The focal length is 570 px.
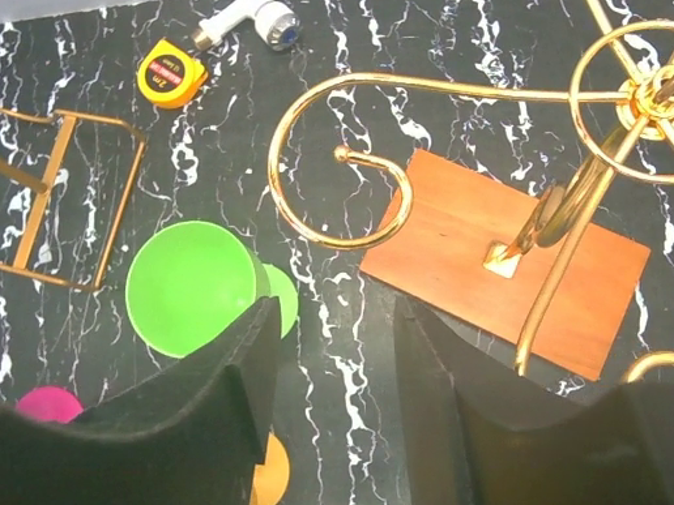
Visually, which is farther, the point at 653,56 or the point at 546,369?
the point at 653,56

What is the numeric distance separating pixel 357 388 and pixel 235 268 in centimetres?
18.9

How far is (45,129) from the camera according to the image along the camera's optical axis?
1.843 feet

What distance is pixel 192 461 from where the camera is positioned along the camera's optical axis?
0.221 ft

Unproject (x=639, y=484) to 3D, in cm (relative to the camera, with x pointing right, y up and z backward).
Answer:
(1.9, -1.4, -3.5)

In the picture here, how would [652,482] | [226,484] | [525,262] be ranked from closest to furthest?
[652,482] → [226,484] → [525,262]

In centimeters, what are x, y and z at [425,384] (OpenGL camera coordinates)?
(1.5, -2.2, -9.6)

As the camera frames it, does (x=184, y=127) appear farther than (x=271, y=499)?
Yes

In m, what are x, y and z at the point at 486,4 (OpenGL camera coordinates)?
(0.144, 0.239, -0.533)

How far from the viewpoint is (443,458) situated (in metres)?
0.080

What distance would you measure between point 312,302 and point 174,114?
0.230m

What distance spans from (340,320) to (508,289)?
146 millimetres

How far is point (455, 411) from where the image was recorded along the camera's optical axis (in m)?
0.077

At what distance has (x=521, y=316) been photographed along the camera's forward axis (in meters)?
0.464

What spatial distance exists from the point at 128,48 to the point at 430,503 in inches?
22.84

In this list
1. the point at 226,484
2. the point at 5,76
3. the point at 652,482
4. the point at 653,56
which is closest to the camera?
the point at 652,482

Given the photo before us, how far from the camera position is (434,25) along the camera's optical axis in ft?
1.755

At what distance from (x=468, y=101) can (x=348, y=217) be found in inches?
6.13

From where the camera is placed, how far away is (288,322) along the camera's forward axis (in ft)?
1.642

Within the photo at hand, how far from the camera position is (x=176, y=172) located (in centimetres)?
53.9

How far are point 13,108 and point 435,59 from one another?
42.5 cm

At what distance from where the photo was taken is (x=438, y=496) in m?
0.086
